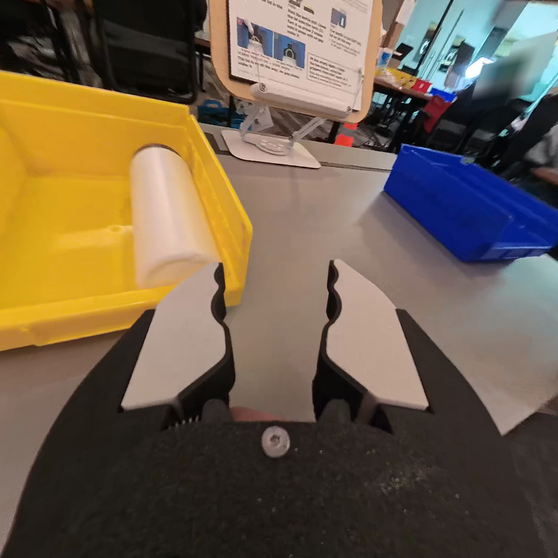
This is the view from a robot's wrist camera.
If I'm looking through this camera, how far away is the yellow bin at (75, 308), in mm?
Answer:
154 mm
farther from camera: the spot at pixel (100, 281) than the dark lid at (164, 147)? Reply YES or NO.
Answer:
NO
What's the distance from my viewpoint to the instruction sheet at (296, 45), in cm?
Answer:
41.0 cm
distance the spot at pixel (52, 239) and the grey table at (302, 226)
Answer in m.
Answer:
0.310 m
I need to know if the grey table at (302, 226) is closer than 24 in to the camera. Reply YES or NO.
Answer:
YES
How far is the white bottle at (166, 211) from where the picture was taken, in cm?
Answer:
21.0 cm
